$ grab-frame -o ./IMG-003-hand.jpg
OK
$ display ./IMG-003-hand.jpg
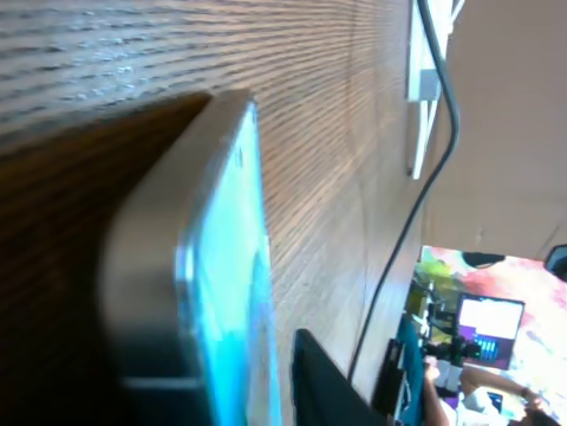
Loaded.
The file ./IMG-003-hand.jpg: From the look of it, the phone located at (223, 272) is 5.3 cm from the camera.
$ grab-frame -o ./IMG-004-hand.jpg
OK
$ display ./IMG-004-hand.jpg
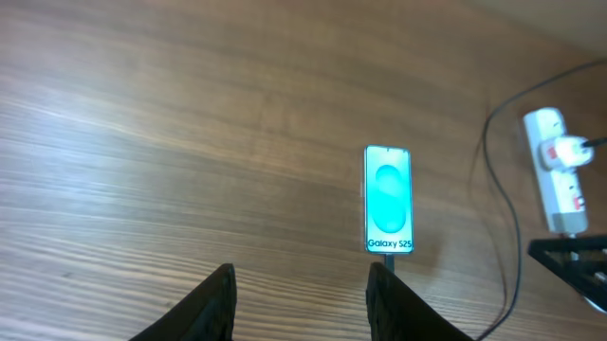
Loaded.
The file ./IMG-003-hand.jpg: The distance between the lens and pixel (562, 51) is 65.9 cm.
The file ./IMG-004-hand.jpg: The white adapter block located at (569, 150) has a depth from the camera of 46.5 cm.
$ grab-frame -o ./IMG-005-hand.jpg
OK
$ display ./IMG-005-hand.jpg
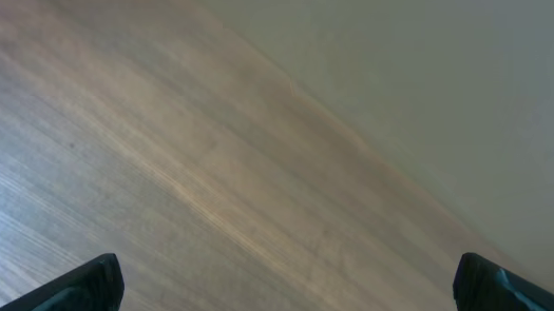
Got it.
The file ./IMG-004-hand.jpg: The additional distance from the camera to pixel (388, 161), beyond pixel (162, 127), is 6.4 cm.
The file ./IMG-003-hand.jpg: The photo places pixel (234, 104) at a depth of 7.4 cm.
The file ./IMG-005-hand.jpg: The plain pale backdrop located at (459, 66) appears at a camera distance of 54.6 cm.
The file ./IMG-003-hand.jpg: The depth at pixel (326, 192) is 17.4 cm.
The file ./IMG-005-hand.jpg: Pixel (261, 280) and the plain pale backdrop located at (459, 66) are 46.9 cm apart.
